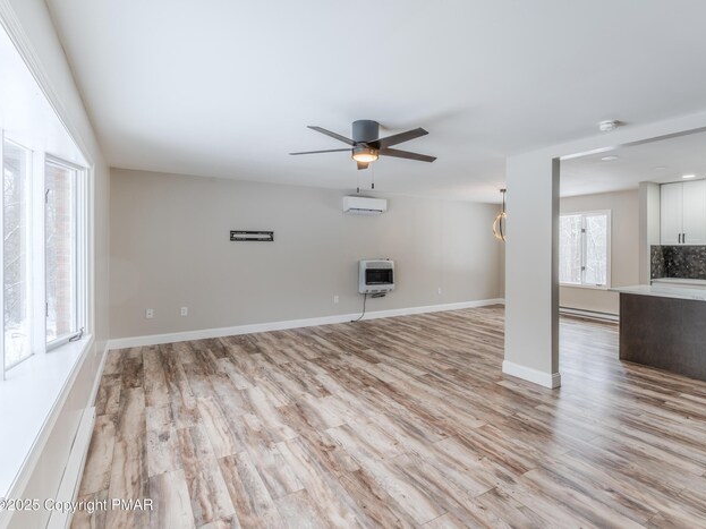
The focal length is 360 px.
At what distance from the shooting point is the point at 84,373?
2.65 meters

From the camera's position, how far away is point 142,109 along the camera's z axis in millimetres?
2755

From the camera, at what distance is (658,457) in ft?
7.69

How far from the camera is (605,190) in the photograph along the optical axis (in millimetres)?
6240

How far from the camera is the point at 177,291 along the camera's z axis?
5185 millimetres

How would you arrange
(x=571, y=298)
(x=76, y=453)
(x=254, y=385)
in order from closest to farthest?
(x=76, y=453) → (x=254, y=385) → (x=571, y=298)

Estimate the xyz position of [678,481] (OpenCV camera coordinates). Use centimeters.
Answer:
(191, 127, 210)

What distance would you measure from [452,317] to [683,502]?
199 inches

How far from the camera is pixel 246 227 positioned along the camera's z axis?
5652 mm

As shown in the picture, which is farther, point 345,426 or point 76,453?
point 345,426

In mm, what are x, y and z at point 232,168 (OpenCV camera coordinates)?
(-1573, -1262, 4756)

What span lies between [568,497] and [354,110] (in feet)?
9.18

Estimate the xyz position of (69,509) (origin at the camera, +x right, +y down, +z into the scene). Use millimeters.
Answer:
(-1380, 1193, 1777)

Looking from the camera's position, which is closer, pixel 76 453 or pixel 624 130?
pixel 76 453

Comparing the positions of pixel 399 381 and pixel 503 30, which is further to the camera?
pixel 399 381

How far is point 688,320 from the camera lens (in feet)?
12.5

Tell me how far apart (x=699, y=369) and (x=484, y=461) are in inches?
122

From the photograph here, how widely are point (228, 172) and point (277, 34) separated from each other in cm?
356

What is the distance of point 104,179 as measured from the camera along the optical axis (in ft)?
13.9

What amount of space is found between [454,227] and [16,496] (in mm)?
7607

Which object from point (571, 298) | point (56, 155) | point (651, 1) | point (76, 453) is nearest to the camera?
point (651, 1)

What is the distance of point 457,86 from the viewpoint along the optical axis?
2.30m

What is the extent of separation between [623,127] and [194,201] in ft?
16.7
